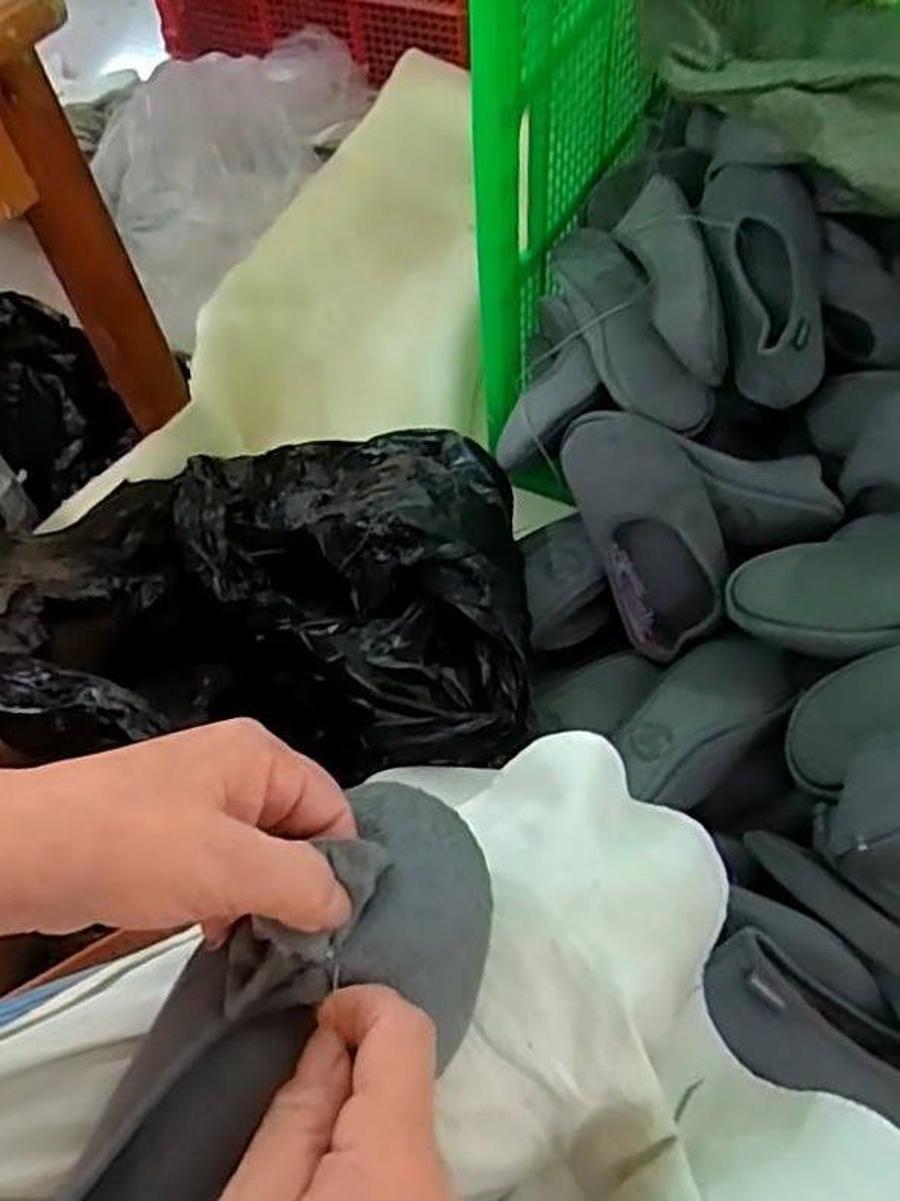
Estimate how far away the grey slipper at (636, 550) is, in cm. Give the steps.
Edge pixels: (585, 414), (679, 653)
Real span across the view ≈ 21.4 cm
Apparent span = √((679 − 585)² + (653 − 414)²) = 257 px
Focal length ≈ 920 px
Distance = focal length × real span / apparent span = 920 × 21.4 / 257 = 76.6 cm
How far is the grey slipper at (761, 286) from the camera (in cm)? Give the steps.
Edge pixels: (744, 164), (795, 406)
Real span across the view ≈ 21.5 cm
Apparent span = √((795 − 744)² + (406 − 164)²) = 247 px
Distance = focal length × real span / apparent span = 920 × 21.5 / 247 = 80.1 cm
